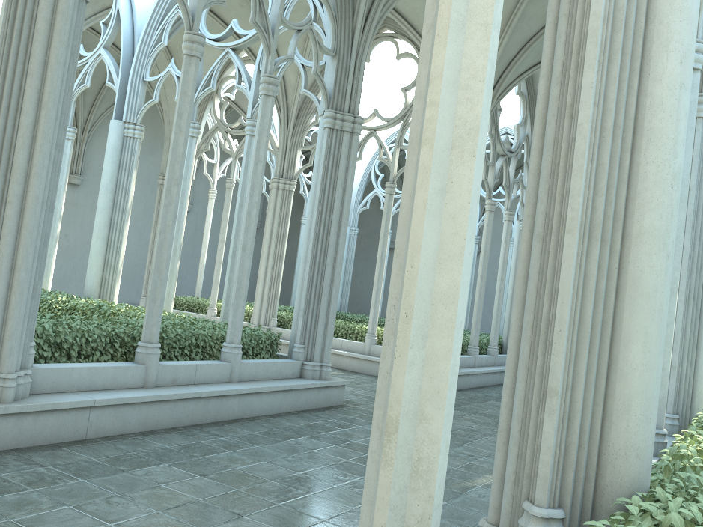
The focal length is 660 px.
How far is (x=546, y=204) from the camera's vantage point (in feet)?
9.91

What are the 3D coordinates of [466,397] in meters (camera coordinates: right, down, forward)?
(2.10, 2.43, 12.10)

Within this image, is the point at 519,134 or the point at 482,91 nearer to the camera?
the point at 482,91

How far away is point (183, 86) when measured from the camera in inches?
272

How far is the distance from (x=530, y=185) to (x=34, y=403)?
4.33 m

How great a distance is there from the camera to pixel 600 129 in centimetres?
281

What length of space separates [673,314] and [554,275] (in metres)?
3.19

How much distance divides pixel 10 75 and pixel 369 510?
16.6 ft

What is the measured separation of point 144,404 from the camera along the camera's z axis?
6.36 m

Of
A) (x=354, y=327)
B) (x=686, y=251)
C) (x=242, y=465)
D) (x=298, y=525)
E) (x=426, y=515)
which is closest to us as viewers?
(x=426, y=515)

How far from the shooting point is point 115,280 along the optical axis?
11.6 metres

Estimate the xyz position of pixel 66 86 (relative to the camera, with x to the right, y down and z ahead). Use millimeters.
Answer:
(-2442, -1516, 5665)

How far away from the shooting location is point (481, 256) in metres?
14.7

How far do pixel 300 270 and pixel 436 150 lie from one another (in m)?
7.93

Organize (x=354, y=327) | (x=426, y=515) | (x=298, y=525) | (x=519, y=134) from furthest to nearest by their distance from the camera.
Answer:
(x=519, y=134)
(x=354, y=327)
(x=298, y=525)
(x=426, y=515)

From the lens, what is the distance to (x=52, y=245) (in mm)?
12654

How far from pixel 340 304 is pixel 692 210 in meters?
18.2

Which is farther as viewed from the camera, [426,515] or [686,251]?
[686,251]

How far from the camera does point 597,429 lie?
2.79m

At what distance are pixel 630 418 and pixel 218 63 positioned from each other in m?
9.50

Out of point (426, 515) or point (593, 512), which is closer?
point (426, 515)

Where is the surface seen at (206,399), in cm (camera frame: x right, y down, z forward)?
(-155, 145, 708)

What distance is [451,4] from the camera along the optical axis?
1.57 m
